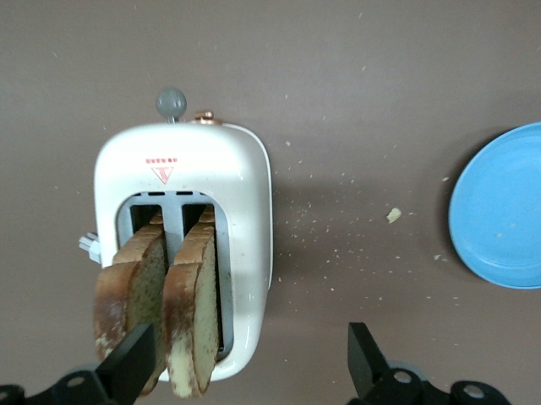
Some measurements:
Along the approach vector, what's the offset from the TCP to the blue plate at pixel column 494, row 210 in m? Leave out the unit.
0.233
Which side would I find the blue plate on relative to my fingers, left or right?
right
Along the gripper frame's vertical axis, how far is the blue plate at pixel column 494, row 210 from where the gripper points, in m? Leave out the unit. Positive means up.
0.037
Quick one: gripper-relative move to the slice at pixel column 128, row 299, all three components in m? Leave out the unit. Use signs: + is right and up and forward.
-0.078, 0.002, 0.035
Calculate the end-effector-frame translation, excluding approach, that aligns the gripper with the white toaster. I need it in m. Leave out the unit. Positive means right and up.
-0.061, 0.083
